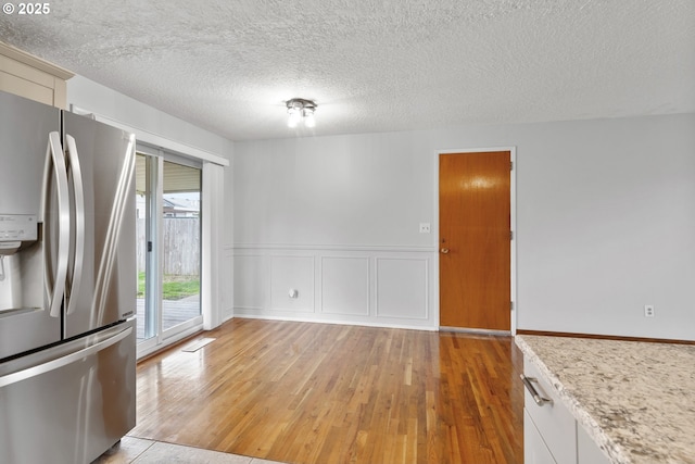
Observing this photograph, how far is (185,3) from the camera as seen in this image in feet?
5.59

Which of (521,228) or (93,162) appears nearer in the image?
(93,162)

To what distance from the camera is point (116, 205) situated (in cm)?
181

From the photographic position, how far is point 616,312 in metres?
3.54

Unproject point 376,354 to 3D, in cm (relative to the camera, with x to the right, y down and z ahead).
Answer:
(29, 123, 321)

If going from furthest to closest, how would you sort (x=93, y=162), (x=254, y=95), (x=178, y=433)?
(x=254, y=95) → (x=178, y=433) → (x=93, y=162)

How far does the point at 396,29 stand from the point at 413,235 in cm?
249

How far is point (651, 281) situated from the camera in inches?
136

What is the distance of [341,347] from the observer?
342 centimetres

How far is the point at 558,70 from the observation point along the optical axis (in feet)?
8.04

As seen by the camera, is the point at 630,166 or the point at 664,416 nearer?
the point at 664,416

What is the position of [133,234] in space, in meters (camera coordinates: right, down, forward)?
(-1.31, 0.01, 1.96)

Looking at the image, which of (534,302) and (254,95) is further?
(534,302)

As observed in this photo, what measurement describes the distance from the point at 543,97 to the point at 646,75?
70cm

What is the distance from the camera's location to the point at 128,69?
2420mm

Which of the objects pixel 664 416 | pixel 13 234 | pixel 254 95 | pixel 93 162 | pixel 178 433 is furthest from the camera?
pixel 254 95

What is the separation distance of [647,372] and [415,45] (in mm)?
2071

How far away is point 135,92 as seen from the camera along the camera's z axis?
284 cm

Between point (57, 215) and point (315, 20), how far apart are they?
1.67 metres

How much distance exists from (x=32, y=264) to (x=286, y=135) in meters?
3.21

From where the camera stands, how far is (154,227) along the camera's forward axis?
3254mm

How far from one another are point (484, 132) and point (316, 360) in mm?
3185

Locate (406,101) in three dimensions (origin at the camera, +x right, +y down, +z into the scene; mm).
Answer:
(566, -1247, 3076)
